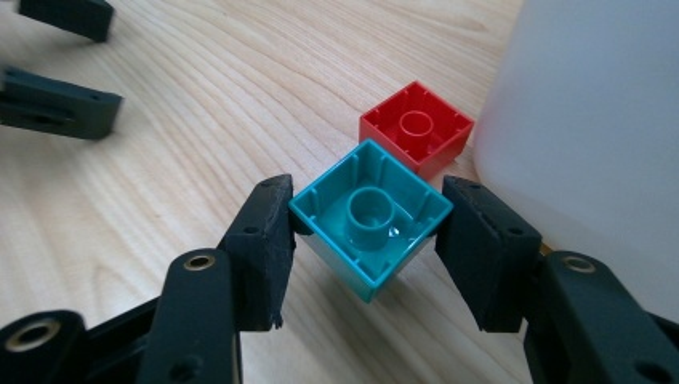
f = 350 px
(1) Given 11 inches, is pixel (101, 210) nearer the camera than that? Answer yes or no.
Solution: Yes.
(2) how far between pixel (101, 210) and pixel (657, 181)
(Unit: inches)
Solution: Looks like 7.2 inches.
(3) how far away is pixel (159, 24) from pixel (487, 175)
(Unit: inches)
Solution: They're about 8.3 inches apart.
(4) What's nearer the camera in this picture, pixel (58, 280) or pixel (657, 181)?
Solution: Pixel (657, 181) is nearer.
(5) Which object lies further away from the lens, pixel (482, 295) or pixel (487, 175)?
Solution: The more distant is pixel (487, 175).
